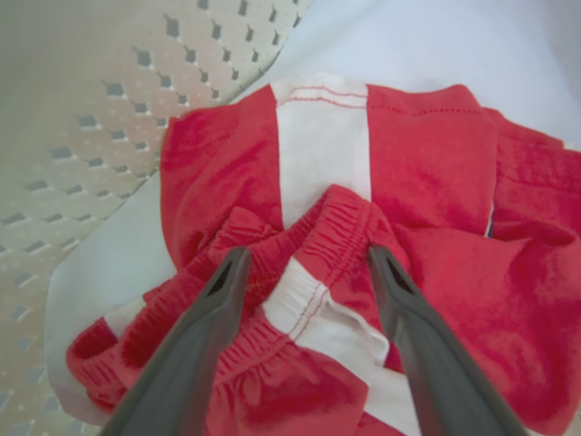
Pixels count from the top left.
Prompt: From this vantage point, how far off is the spot at (72, 71)?
Response: 8.4 cm

Prompt: From the camera's point of view, is the spot at (508, 111) or the spot at (65, 204) farther away?
Response: the spot at (508, 111)

Prompt: From where this photo was taken, how far away is the spot at (19, 329)?
Response: 11.5 cm

Prompt: What's the camera depth reading for the spot at (124, 179)?
Response: 13.7 cm

